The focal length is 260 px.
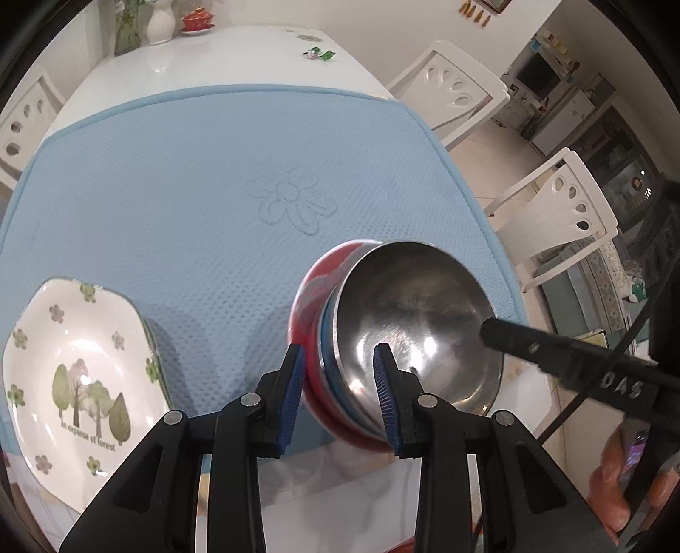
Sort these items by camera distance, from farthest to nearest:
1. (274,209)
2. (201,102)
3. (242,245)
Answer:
(201,102) → (274,209) → (242,245)

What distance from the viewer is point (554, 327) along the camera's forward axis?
1.469 m

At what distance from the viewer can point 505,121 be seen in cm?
296.4

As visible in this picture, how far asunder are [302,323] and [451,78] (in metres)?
0.856

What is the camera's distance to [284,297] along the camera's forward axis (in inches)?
8.42

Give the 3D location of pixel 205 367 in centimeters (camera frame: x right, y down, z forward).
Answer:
(-10.0, 6.4, 17.3)

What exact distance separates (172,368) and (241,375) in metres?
0.056

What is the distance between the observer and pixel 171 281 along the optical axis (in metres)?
0.187

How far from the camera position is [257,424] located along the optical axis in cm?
6.8

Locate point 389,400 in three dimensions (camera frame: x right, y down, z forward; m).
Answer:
(0.017, 0.039, 0.079)

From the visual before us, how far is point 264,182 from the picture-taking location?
253 mm

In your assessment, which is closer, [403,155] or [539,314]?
[403,155]

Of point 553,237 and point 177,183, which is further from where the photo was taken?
point 553,237

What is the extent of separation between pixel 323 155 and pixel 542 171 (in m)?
0.867

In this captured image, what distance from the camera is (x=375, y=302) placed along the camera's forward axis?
0.143 m

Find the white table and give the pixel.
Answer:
[238, 55]

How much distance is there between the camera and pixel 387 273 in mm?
145

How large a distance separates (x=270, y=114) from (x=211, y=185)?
0.511 ft

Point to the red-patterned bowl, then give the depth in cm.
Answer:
(310, 306), 13.4 cm

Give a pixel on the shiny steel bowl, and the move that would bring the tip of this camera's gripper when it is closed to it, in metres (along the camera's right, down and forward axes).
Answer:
(421, 323), offset (0.054, -0.009, 0.028)

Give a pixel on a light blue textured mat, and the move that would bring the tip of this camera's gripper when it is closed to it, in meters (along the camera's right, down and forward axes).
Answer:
(213, 204), offset (-0.120, -0.111, 0.094)
